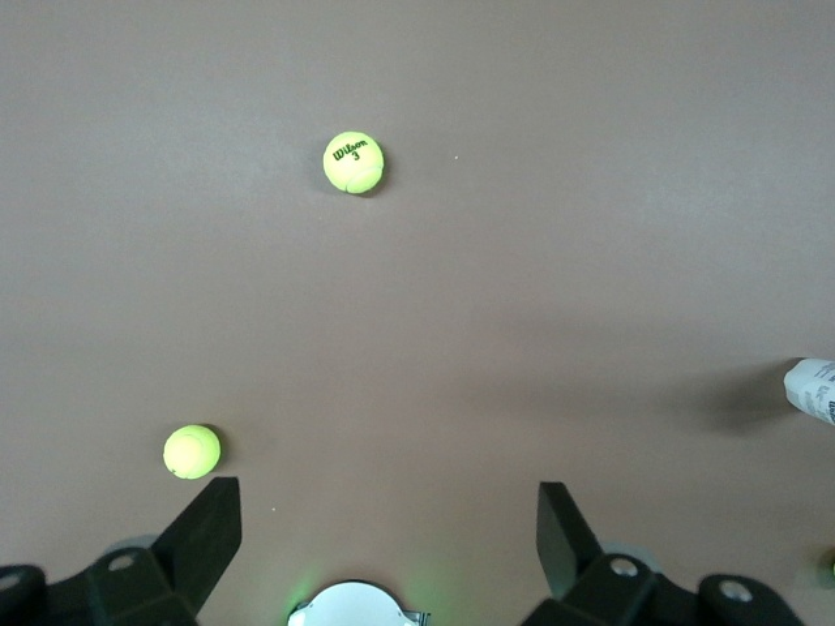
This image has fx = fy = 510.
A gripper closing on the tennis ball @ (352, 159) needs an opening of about 6.6 cm.
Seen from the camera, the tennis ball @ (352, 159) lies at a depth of 56.0 cm.
